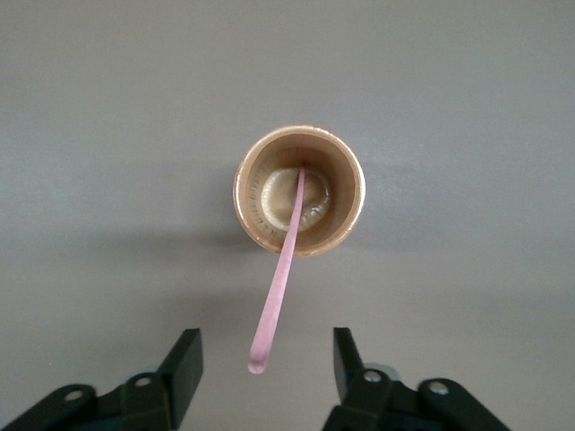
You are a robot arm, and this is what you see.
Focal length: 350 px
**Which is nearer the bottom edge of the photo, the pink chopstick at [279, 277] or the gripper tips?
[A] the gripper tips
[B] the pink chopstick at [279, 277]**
A

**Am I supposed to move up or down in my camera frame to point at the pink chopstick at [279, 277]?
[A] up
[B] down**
A

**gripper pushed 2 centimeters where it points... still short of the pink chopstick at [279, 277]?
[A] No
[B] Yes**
B

